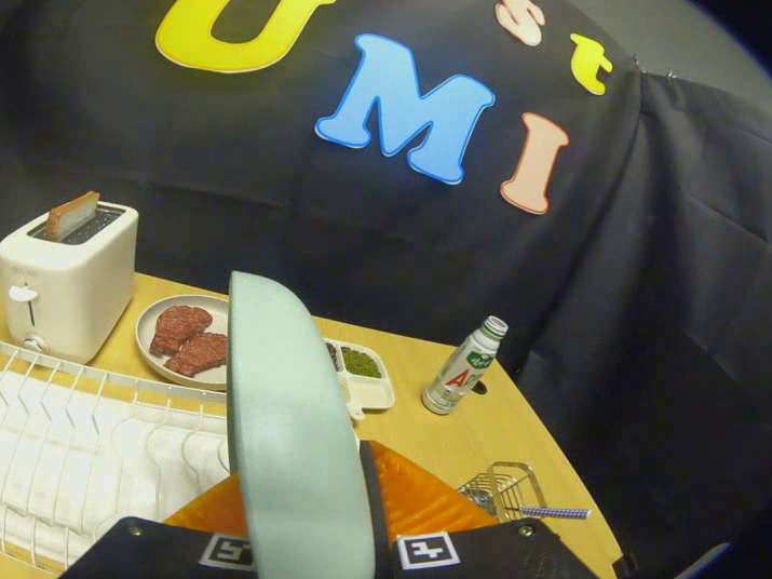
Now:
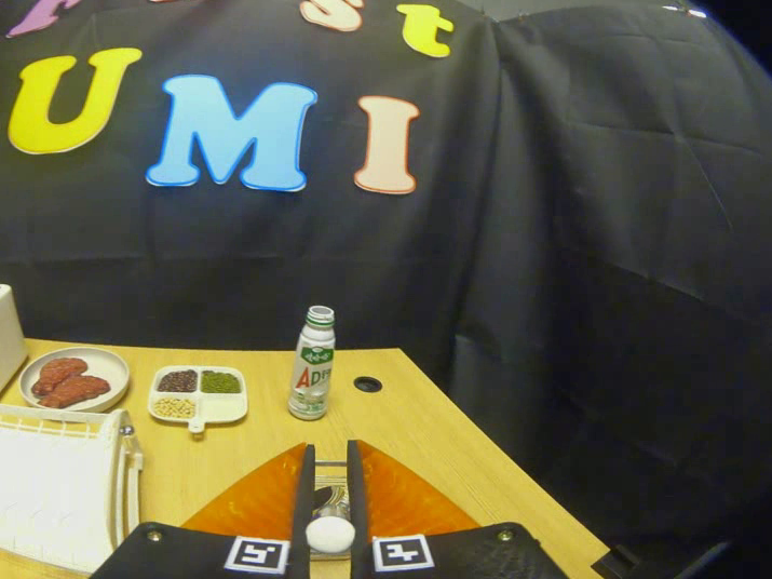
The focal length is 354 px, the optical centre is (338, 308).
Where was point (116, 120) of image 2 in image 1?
[292, 57]
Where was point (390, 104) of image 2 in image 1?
[547, 126]
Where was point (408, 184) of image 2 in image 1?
[542, 206]
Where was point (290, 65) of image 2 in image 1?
[475, 60]
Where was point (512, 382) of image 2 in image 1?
[564, 404]
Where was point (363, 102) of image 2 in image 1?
[526, 117]
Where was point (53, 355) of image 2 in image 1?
[172, 301]
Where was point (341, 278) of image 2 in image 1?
[461, 277]
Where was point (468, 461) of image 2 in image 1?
[555, 470]
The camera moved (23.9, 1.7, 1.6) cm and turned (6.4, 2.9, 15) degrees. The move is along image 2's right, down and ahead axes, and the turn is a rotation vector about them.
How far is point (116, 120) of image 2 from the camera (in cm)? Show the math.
Match in image 1: (292, 57)
Lens distortion: too large to triangulate
Estimated depth ≈ 55.5 cm
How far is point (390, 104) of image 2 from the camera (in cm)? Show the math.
Match in image 1: (547, 126)
Lens distortion: too large to triangulate
Estimated depth ≈ 78.2 cm
